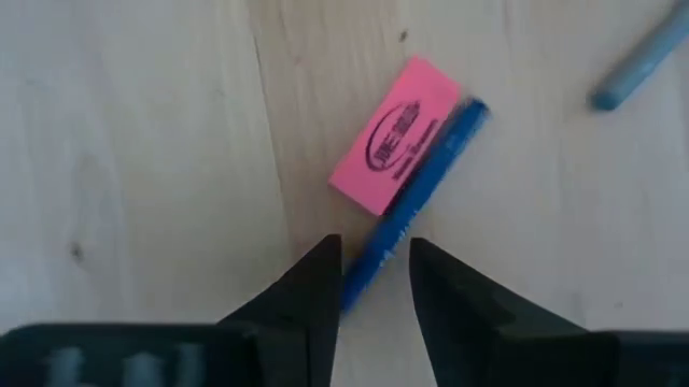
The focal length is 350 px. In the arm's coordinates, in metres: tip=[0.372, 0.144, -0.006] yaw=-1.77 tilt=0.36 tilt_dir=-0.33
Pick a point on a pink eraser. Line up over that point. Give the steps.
Pink eraser: pixel (379, 162)
Spot straight below the gripper: (377, 252)
Offset right in the image ≈ 0.001 m
Offset up in the image ≈ 0.028 m
Image right, in the arm's axes = (cos(yaw), sin(yaw)) = (cos(-1.77), sin(-1.77)) = (-0.198, -0.980)
Image up, in the arm's axes = (-sin(yaw), cos(yaw)) = (0.980, -0.198)
Move = offset right × image right + offset up × image up = 0.001 × (-0.198, -0.980) + 0.028 × (0.980, -0.198) = (0.027, -0.007) m
Goal = tip + move = (0.372, 0.144) + (0.027, -0.007) = (0.399, 0.137) m
Length of the move = √(0.027² + (-0.007)²) = 0.028 m
Already lined up (within 0.02 m)? 0.028 ≥ 0.02, so no
